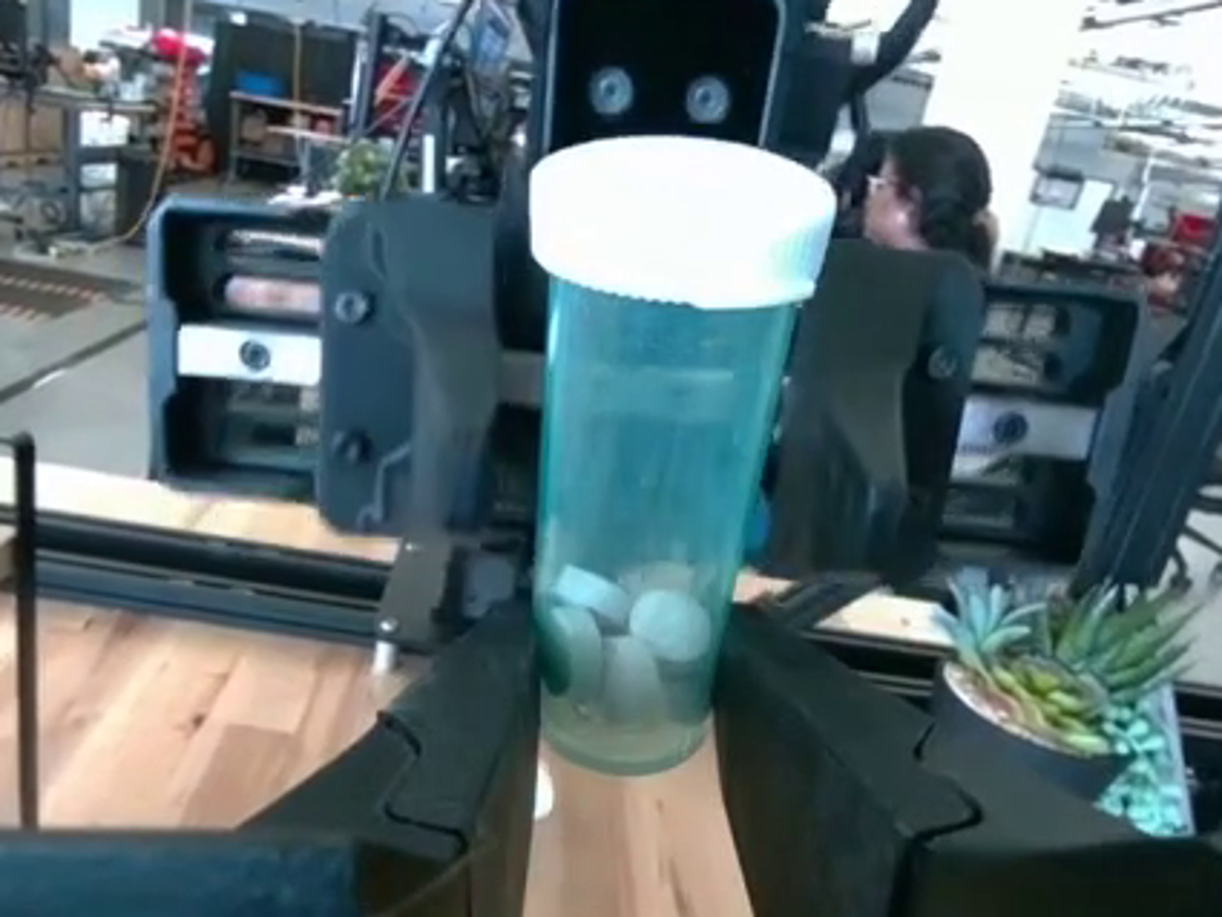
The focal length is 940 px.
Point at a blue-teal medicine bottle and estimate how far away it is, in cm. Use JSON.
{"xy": [671, 455], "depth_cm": 8.7}
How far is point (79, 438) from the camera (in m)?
2.866
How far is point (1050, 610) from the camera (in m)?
0.506
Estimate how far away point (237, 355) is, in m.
0.170
